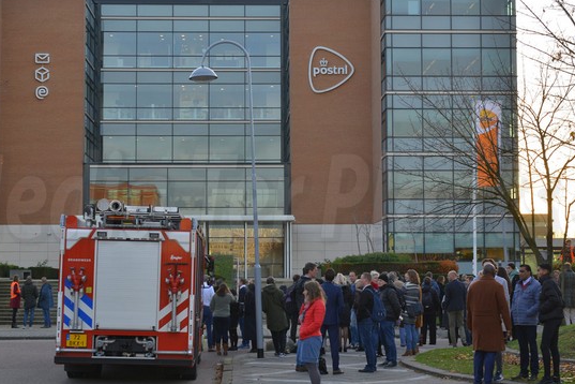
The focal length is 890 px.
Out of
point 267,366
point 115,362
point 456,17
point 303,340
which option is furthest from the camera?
point 456,17

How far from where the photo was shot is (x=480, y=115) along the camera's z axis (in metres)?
21.4

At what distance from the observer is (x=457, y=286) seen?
2013 cm

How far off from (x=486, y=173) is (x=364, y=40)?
125 feet

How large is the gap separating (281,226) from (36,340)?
2891cm

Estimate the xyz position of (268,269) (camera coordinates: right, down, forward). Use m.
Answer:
(-1.18, 4.76, 54.69)

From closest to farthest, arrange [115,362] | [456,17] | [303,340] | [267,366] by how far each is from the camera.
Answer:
[303,340], [115,362], [267,366], [456,17]

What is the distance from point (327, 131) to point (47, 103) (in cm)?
1720

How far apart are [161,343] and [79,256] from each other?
1957mm

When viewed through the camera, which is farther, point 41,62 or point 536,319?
point 41,62

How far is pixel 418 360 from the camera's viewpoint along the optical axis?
16878 mm

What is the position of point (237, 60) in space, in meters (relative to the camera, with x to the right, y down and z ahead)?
(-3.23, -8.41, 57.25)

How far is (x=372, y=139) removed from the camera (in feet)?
181

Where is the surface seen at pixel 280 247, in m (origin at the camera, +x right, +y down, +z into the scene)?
(-0.46, 3.39, 54.82)

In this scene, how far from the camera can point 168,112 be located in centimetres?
5651

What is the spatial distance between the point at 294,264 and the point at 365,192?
242 inches

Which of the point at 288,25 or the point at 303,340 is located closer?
the point at 303,340

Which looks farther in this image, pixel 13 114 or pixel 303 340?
pixel 13 114

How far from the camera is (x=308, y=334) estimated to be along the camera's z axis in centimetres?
1180

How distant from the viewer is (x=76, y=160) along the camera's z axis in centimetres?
5407

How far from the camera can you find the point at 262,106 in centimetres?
5735

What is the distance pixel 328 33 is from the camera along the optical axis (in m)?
55.7

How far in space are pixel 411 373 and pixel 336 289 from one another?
1.92 m
